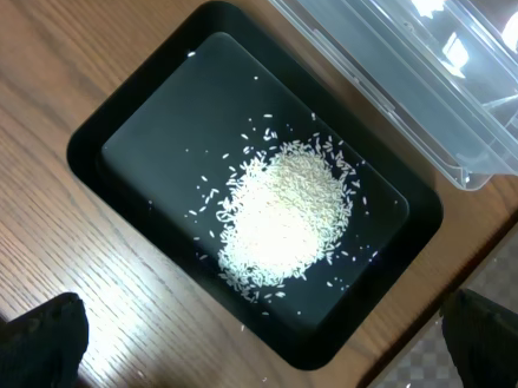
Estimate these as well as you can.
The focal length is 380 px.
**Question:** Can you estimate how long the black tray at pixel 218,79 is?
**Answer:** 11.6 inches

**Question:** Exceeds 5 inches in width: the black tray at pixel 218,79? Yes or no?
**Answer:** yes

